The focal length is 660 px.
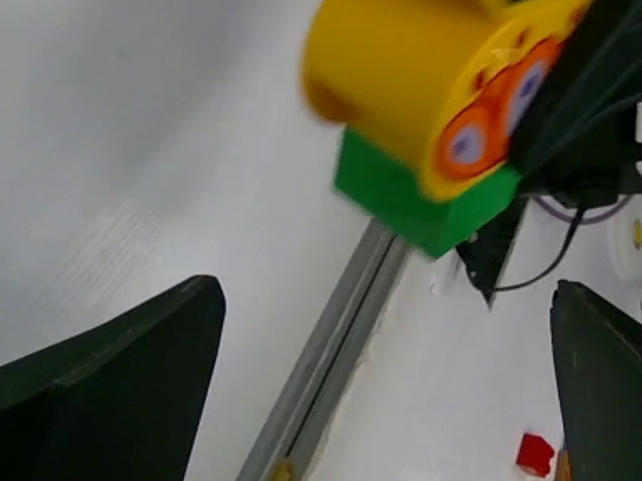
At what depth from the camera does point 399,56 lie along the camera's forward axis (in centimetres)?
11.0

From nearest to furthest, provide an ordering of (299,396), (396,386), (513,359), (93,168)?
1. (93,168)
2. (299,396)
3. (396,386)
4. (513,359)

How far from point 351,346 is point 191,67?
206mm

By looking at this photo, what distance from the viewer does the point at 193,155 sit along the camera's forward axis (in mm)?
361

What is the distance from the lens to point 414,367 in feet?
1.623

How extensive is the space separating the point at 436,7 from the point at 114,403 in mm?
81

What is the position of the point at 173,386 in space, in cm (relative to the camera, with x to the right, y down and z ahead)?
(-2.7, 2.7, 12.7)

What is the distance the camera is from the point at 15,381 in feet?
0.308

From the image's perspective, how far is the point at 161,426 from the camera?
12.1 centimetres

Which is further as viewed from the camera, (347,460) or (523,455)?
(523,455)

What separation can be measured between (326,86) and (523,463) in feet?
1.891

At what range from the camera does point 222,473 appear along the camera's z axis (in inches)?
14.61

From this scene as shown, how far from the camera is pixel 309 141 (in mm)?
424

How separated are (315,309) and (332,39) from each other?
32.1 cm

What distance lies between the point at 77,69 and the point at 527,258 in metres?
0.460

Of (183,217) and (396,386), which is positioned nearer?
(183,217)

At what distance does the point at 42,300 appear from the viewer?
0.304 m

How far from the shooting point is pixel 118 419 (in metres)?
0.105

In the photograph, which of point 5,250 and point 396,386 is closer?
point 5,250

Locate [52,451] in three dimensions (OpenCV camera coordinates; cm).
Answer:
(-3.3, 2.6, 8.7)

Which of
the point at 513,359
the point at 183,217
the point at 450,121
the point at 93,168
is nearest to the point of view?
the point at 450,121

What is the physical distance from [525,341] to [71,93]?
47.7 centimetres

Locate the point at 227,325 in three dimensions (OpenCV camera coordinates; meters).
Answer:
(-0.051, 0.047, 0.376)
